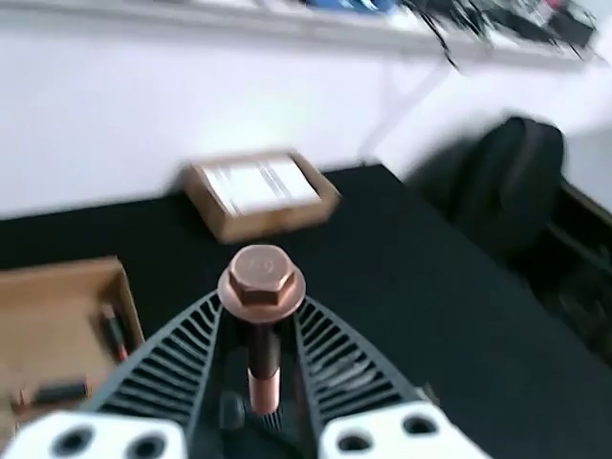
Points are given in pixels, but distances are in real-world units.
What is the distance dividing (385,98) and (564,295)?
93.0cm

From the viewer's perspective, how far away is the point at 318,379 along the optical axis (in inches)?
3.52

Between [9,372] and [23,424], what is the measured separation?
0.153 feet

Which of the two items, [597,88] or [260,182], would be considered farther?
[597,88]

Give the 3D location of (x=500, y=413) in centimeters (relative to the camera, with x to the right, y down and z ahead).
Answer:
(21.5, 20.3, 47.6)

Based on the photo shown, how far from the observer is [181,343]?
0.098 m

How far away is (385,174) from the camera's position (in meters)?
0.784

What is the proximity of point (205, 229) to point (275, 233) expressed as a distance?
9.3 cm

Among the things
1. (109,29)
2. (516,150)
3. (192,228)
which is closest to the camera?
(109,29)

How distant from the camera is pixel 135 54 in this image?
0.444 metres

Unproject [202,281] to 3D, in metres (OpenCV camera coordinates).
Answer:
(-0.113, 0.059, 0.477)

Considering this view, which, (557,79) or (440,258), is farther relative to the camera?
(557,79)

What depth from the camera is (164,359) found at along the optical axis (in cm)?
9.3

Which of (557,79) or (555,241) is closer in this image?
(557,79)

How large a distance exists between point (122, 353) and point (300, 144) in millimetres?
418

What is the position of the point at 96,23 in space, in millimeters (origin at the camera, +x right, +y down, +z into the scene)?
(-194, -191, 402)

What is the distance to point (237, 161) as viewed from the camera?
602mm

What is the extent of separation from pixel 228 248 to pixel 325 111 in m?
0.274

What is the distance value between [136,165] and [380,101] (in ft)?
1.309

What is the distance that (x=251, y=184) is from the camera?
574mm

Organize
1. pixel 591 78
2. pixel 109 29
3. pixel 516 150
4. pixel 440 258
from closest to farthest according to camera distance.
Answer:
pixel 109 29 < pixel 440 258 < pixel 516 150 < pixel 591 78

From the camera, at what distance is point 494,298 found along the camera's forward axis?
621mm

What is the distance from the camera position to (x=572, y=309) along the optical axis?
125.8 centimetres
